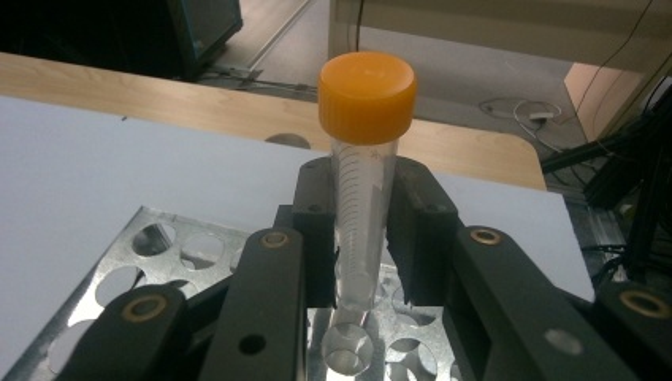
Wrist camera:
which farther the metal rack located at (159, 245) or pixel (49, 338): the metal rack located at (159, 245)
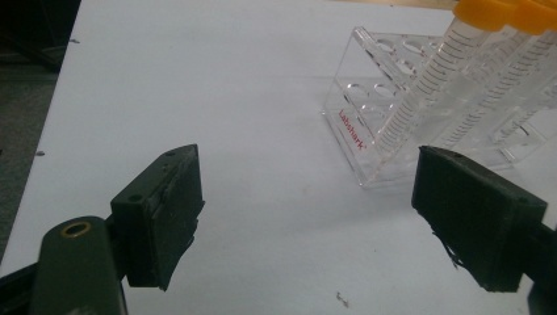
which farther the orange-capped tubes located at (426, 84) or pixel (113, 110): pixel (113, 110)
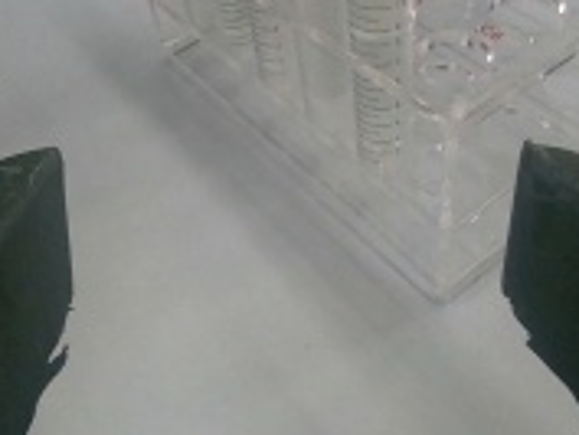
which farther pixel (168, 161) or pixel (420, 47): pixel (168, 161)
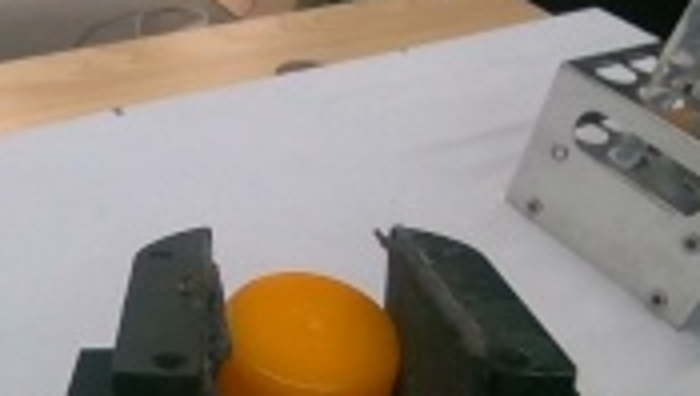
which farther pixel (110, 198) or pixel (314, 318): pixel (110, 198)
